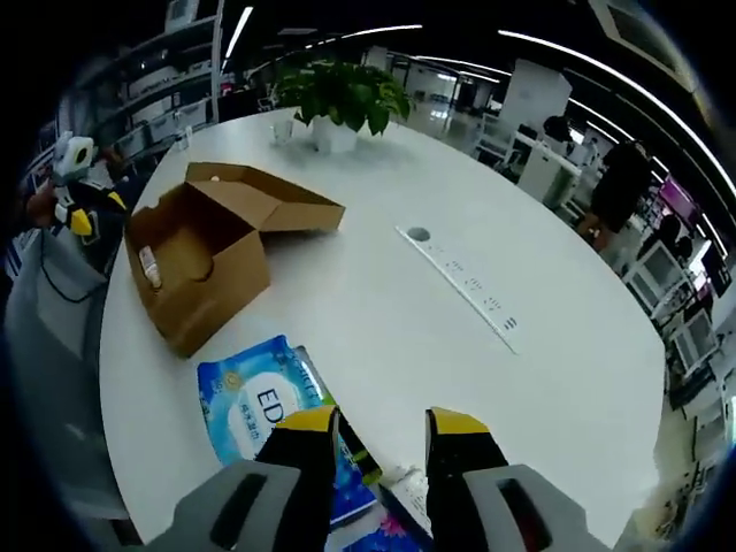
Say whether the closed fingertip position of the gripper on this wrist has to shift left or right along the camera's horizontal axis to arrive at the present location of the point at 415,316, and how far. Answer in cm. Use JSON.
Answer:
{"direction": "right", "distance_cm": 3.5}

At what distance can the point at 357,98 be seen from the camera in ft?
1.484

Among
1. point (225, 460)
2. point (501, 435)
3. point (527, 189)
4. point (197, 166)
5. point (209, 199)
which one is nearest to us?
point (225, 460)

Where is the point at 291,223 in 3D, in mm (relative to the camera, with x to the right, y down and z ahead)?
(-106, -86, 271)

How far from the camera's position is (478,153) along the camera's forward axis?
260.1cm

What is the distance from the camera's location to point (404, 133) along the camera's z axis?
90.1 cm

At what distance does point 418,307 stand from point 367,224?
18.3 centimetres

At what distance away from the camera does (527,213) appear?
0.580 meters

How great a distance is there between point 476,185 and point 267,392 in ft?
2.332

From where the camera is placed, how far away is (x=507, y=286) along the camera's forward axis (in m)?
0.366

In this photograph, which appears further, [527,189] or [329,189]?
[527,189]

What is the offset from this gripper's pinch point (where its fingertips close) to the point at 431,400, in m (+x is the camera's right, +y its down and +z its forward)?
(0.045, 0.057, 0.112)

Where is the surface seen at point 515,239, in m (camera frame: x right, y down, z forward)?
(0.301, -0.123, 0.469)

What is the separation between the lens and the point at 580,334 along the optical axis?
327 millimetres

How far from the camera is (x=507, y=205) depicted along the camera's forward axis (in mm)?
580

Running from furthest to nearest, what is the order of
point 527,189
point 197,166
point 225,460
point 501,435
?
point 527,189, point 197,166, point 501,435, point 225,460

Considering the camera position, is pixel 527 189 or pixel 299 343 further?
pixel 527 189

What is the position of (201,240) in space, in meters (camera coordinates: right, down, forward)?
(-0.309, -0.095, 0.335)

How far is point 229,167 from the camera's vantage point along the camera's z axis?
1.284ft

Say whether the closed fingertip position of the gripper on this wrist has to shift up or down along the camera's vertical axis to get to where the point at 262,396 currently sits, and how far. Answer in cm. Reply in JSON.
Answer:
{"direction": "down", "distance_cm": 3.4}

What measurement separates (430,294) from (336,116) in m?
0.492

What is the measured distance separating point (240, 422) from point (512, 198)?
81.0 centimetres

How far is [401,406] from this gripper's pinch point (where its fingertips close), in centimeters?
12.0

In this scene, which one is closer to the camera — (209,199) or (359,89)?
(209,199)

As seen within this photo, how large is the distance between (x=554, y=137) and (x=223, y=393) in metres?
5.565

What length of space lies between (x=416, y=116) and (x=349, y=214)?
5.288m

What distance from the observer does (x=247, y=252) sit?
24.0cm
